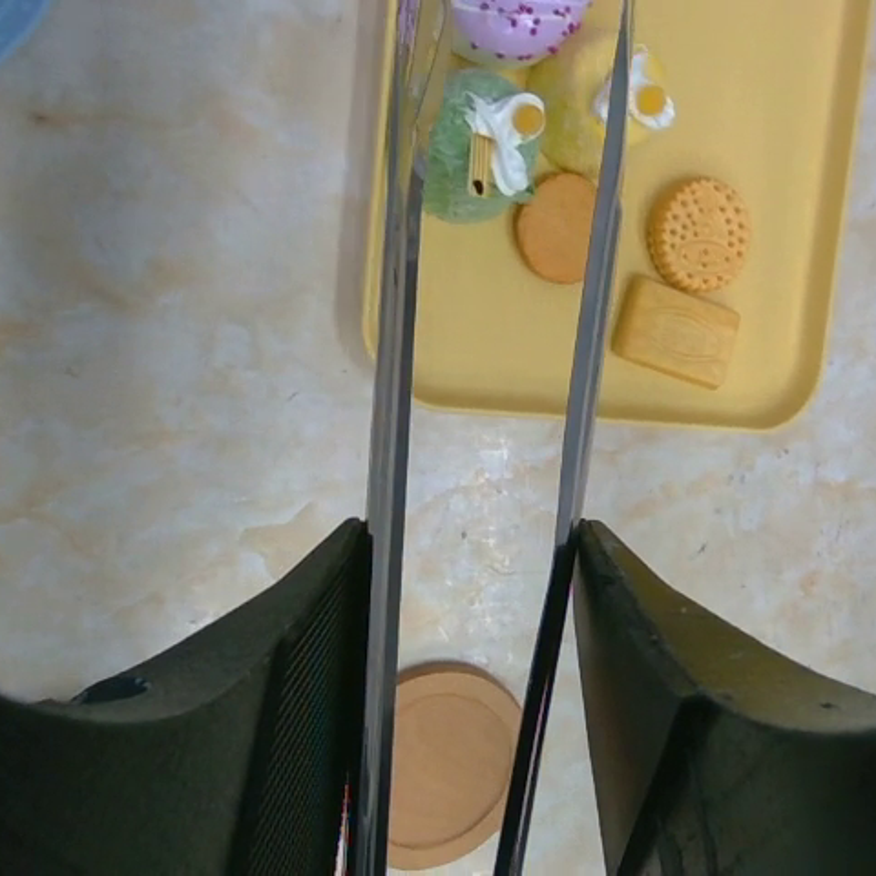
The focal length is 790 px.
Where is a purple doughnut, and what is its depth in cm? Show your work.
Location: (508, 37)
Edge pixels: (455, 34), (572, 34)
Span in the image = 572 - 455 = 117 px
Physical span ≈ 4.2 cm
Distance from the camera = focal length * physical span / span in the image = 790 * 4.2 / 117 = 28.4 cm
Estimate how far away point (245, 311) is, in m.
0.286
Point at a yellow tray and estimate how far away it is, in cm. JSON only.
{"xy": [761, 59], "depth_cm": 34.7}
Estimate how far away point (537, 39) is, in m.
0.278
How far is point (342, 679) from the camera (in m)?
0.109
